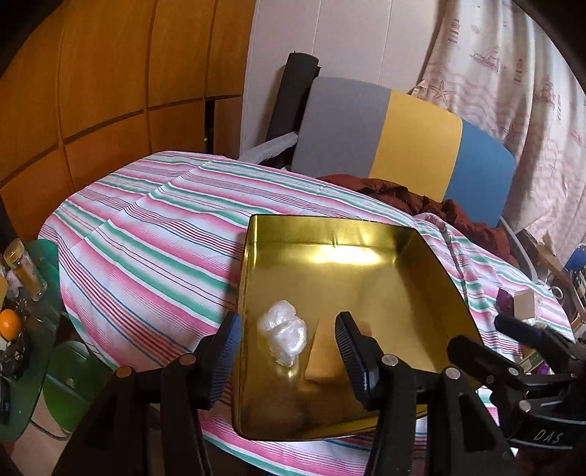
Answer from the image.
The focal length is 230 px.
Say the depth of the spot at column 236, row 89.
108.6 cm
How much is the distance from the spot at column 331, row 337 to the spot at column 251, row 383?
8.9 cm
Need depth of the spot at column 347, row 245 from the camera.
36.1 cm
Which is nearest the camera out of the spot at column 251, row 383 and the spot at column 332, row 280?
the spot at column 251, row 383
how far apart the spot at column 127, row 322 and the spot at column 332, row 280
27.1 cm
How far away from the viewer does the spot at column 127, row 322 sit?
20.8 cm
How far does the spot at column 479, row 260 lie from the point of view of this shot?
39.5 cm
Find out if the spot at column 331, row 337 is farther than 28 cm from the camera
no
